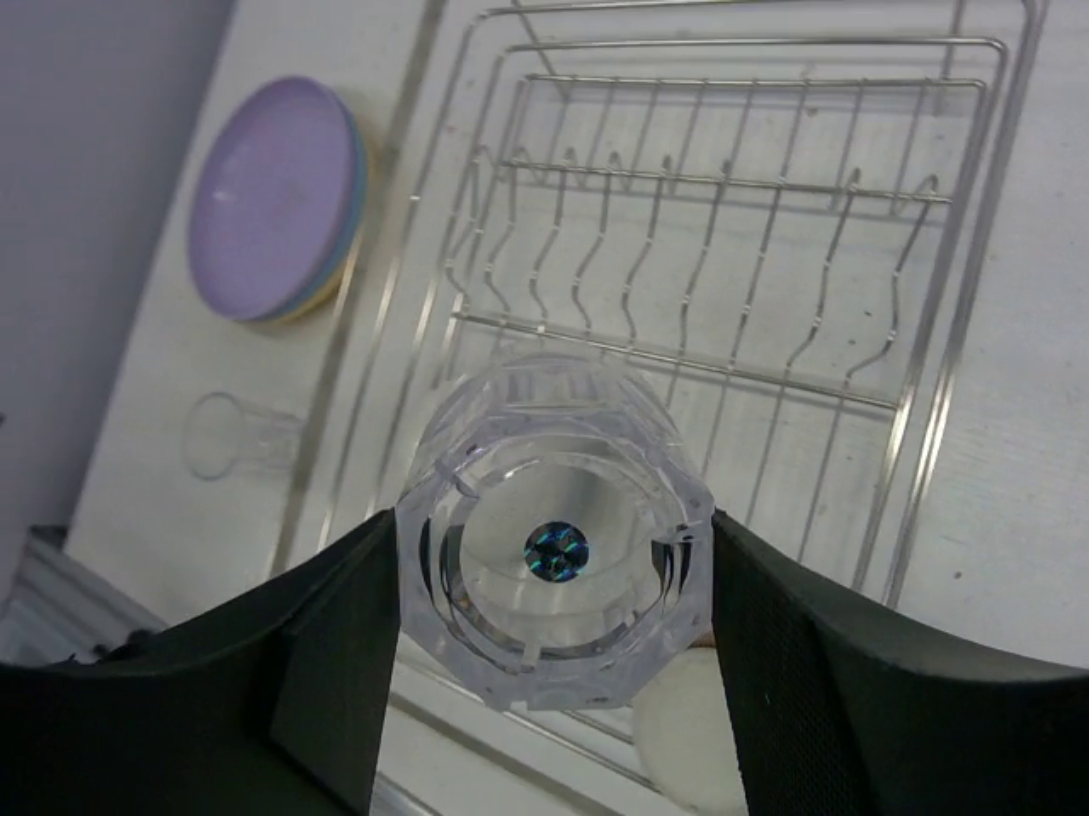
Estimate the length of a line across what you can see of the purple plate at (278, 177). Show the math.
Real size: about 19.6 cm
Opposite edges: (221, 313), (322, 86)
Size in pixels = sqrt((322 - 221)^2 + (313 - 86)^2) = 248 px
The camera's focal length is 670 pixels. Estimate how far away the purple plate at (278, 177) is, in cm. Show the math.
Distance = focal length * real size / size in pixels = 670 * 19.6 / 248 = 53.0 cm
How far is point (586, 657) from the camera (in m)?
0.128
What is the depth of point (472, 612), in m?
0.130
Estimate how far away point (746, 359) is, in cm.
39.0
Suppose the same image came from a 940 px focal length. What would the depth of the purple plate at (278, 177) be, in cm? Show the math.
Distance = focal length * real size / size in pixels = 940 * 19.6 / 248 = 74.3 cm
